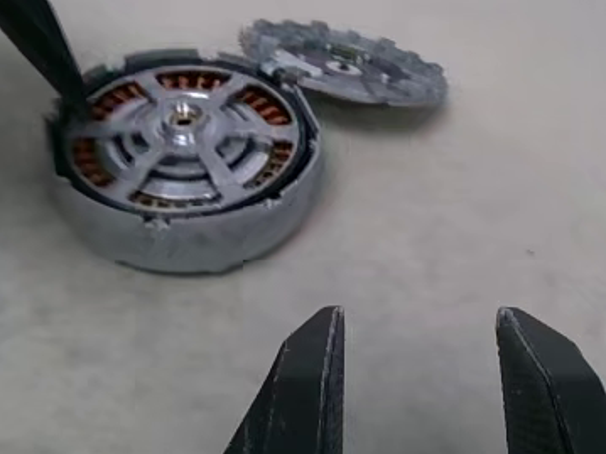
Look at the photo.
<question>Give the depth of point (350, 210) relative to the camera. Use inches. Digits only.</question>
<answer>9.5</answer>
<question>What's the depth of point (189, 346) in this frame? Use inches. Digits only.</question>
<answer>7.7</answer>
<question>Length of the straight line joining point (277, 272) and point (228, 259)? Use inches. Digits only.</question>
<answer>0.7</answer>
